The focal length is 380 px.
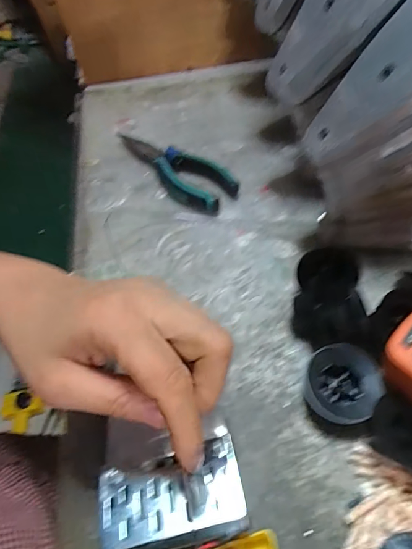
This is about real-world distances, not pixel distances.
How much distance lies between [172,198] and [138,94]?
0.672 ft

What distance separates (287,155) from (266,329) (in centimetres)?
20.8

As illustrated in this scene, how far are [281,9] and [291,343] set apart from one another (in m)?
0.283

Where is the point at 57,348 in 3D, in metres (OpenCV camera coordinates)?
(-0.066, 0.033, 0.173)

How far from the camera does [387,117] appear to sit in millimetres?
222

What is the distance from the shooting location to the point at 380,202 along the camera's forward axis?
283 millimetres

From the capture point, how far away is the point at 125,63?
50.9 centimetres

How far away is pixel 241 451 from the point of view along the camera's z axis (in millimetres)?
247

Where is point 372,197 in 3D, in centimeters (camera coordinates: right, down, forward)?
(12.7, -5.9, 27.9)

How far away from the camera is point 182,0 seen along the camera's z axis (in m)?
0.453

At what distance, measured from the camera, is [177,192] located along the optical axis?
0.365m

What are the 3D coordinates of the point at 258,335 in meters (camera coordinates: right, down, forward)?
(0.041, 0.047, 0.290)

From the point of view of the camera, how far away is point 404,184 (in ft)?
0.871

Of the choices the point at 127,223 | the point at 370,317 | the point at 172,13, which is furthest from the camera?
the point at 172,13

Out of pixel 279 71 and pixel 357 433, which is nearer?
pixel 357 433

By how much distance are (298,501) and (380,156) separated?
0.224 meters

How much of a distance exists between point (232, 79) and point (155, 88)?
0.338 ft

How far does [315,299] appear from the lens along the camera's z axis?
0.272m

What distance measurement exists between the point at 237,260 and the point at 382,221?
0.408ft

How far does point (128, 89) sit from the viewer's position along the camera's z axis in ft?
1.604

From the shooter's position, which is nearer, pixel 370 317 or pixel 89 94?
pixel 370 317

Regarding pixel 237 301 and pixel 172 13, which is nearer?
pixel 237 301

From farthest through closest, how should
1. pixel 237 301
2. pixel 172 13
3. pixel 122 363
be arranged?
pixel 172 13 > pixel 237 301 > pixel 122 363
